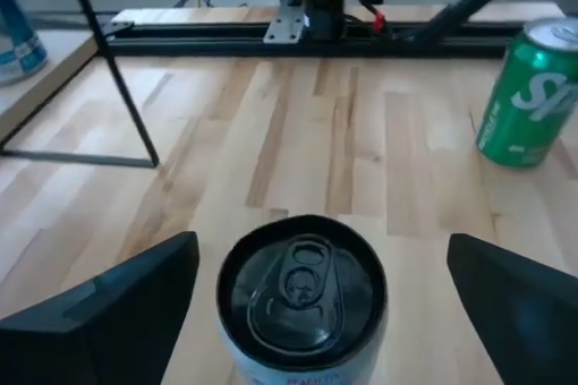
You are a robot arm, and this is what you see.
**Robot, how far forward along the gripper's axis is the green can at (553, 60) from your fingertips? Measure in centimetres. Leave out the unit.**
19.0

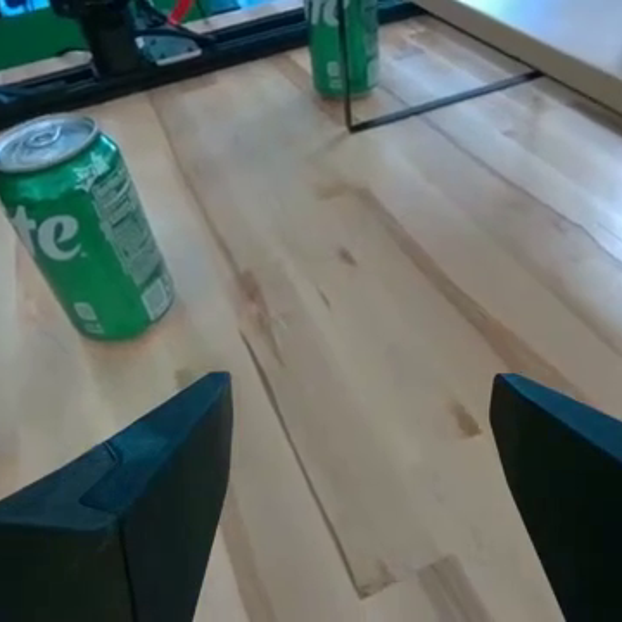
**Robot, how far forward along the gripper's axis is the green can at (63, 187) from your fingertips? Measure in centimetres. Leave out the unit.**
17.2

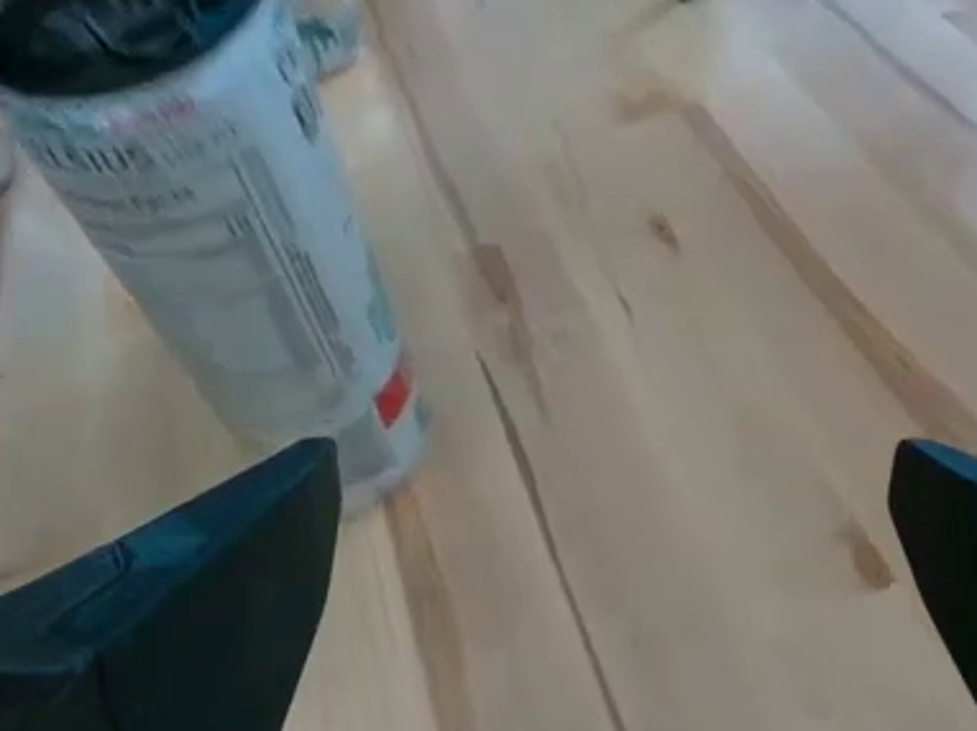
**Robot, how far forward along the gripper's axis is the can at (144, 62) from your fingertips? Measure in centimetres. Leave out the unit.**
5.9

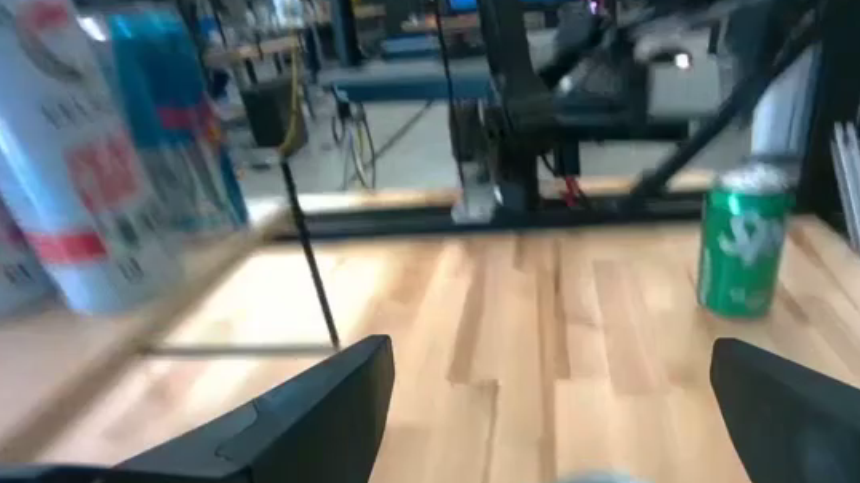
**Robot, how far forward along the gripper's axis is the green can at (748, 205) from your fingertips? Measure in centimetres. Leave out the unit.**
29.6

